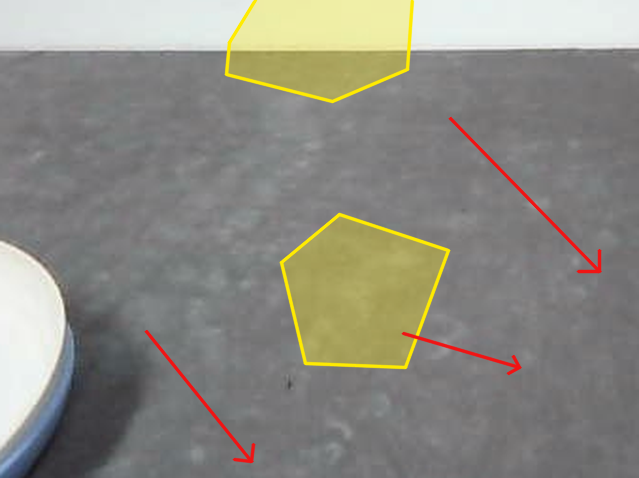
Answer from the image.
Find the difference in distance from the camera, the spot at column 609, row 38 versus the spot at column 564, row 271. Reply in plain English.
10.9 inches.
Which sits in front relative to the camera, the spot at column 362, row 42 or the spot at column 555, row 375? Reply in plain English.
That's the spot at column 555, row 375.
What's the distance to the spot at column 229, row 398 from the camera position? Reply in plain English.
13.4 inches from the camera.
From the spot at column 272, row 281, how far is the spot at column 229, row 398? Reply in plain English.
Around 3.5 inches, point to point.
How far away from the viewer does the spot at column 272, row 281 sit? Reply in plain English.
16.4 inches.
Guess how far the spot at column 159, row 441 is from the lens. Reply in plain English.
Looks like 12.7 inches.
